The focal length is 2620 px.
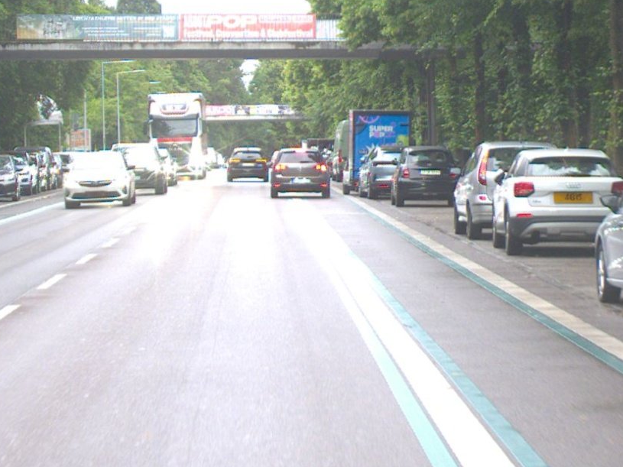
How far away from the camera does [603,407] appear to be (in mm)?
15215

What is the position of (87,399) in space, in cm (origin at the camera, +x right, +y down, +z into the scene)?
(-132, 97, 1546)

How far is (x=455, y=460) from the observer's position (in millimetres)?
12614

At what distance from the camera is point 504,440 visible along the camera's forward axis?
1346 cm

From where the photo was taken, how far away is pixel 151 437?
44.3 feet

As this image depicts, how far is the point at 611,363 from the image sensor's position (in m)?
18.2

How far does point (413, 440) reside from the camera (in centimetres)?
1356

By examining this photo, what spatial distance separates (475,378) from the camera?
17144 millimetres

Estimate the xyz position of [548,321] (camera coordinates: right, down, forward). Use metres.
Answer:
(2.01, 0.74, 22.26)

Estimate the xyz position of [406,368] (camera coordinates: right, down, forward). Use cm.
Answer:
(64, 91, 1774)

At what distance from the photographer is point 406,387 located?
16.2 meters

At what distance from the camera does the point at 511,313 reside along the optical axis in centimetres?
2336
